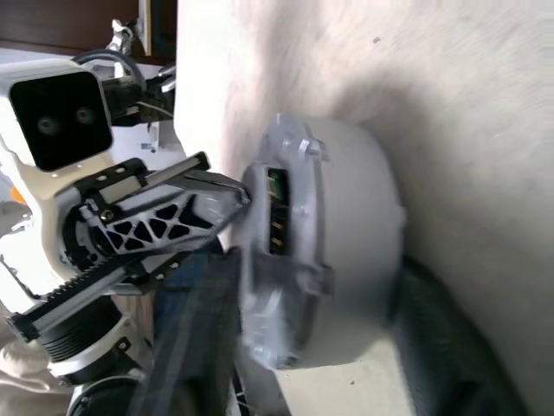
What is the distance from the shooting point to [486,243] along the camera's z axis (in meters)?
0.078

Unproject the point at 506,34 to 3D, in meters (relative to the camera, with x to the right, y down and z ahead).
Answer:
(0.049, -0.036, 0.070)

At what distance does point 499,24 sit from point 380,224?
0.161 ft

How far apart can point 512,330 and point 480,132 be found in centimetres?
4.5

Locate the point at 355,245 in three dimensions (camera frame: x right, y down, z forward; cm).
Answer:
(1.9, 0.9, 7.8)

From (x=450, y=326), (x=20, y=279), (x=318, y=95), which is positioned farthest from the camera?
(x=20, y=279)

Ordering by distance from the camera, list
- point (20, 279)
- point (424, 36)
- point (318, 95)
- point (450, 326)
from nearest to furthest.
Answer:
point (450, 326)
point (424, 36)
point (318, 95)
point (20, 279)

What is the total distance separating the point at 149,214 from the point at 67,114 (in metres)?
0.057

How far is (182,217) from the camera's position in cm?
14.3

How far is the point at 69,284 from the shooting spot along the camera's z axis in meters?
0.154

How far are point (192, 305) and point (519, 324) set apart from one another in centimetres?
7.0

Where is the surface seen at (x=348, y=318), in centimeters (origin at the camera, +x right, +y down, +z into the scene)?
(1.8, 2.7, 8.2)

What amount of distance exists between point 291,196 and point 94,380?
227mm

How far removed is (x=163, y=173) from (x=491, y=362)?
0.438 feet

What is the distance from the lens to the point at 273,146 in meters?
0.111

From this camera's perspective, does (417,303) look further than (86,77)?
No

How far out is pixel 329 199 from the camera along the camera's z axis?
7.9cm

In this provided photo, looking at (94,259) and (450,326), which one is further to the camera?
(94,259)

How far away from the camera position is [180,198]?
5.50 inches

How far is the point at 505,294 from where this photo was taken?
7.5 centimetres

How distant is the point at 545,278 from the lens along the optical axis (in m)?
0.068

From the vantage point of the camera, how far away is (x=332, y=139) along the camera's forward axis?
88 mm

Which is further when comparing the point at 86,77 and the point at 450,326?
the point at 86,77
